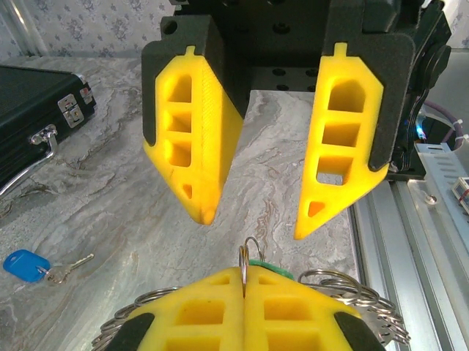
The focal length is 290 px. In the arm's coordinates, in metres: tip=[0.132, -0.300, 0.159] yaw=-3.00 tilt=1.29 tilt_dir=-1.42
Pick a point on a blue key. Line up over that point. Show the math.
Blue key: at (26, 265)
Spot straight below the gripper: below the image
Error right in the image ~ -0.200 m
Error up in the image ~ 0.091 m
Image right, in the arm's axes = (cos(yaw), sin(yaw)) = (cos(-3.00), sin(-3.00)) = (-0.990, -0.141)
Image up, in the arm's axes = (-sin(yaw), cos(yaw)) = (0.141, -0.990)
Move = error right * image right + error up * image up = -0.200 * (-0.990, -0.141) + 0.091 * (0.141, -0.990) = (0.211, -0.062) m
Goal = tip + move = (0.132, -0.300) + (0.211, -0.062) = (0.343, -0.362) m
Distance to move = sqrt(0.211**2 + (-0.062)**2) = 0.220 m
Lined up before moving (within 0.02 m)? 0.220 >= 0.02, so no
